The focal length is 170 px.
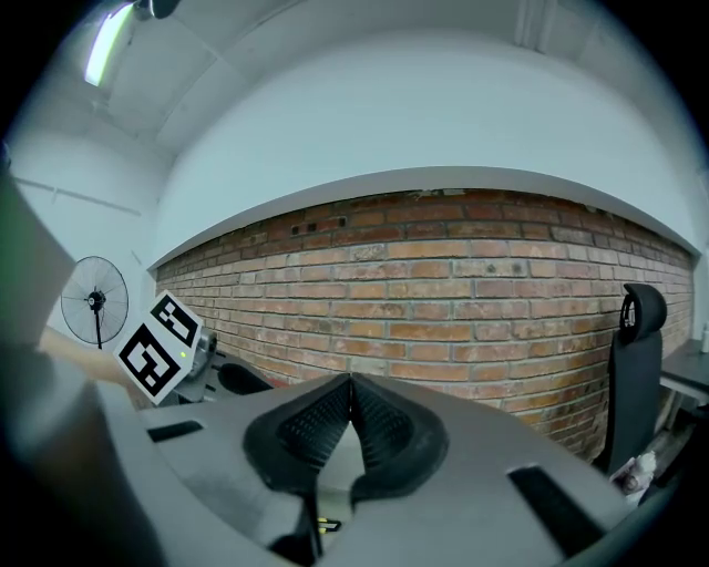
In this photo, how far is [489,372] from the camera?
0.353 m

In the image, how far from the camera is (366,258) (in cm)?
49.0

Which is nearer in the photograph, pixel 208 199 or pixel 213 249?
pixel 208 199

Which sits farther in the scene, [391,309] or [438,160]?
[391,309]

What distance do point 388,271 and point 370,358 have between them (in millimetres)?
255

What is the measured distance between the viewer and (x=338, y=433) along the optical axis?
8.8cm

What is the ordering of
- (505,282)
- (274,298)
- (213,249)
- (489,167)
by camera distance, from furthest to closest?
(213,249)
(274,298)
(505,282)
(489,167)

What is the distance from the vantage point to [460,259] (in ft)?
1.328

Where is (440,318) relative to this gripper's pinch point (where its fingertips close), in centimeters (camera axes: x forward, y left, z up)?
(30.6, -23.3, -3.6)

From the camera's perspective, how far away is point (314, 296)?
0.536m

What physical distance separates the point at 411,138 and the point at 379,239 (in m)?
0.286

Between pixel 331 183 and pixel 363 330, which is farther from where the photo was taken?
pixel 363 330

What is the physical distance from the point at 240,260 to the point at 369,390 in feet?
2.650

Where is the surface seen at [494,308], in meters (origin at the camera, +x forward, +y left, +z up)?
(0.365, -0.368, -0.062)

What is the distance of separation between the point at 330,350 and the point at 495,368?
48.5 cm

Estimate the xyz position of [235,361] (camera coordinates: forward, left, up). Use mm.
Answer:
(184, 160, -102)

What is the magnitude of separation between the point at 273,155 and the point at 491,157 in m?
0.660

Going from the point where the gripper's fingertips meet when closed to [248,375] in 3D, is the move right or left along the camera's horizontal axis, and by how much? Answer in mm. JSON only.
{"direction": "left", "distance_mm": 135}

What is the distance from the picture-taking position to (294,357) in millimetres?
544

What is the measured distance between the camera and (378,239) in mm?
482

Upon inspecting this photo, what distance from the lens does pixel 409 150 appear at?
32.9 cm

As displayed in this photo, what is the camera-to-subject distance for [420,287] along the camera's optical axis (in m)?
0.435

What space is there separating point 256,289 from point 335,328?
14.88 inches

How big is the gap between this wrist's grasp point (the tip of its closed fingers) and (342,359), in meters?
0.421

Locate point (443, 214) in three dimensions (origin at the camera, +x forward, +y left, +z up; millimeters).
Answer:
(424, -251, 201)

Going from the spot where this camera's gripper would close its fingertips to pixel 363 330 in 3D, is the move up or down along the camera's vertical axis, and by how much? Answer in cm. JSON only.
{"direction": "down", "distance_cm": 8.0}

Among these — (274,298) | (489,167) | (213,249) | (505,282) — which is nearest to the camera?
(489,167)
